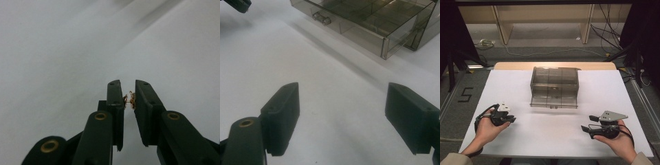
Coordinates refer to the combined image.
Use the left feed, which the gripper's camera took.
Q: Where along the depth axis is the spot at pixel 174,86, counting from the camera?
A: 14.1 centimetres.
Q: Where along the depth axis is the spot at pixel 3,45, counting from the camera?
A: 17.0 centimetres.
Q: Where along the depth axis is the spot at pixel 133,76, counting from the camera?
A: 14.7 centimetres.
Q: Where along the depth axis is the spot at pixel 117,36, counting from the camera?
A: 16.4 centimetres.
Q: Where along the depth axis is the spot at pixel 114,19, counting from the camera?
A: 17.2 centimetres.
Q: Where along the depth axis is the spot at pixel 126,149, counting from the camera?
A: 12.6 centimetres.
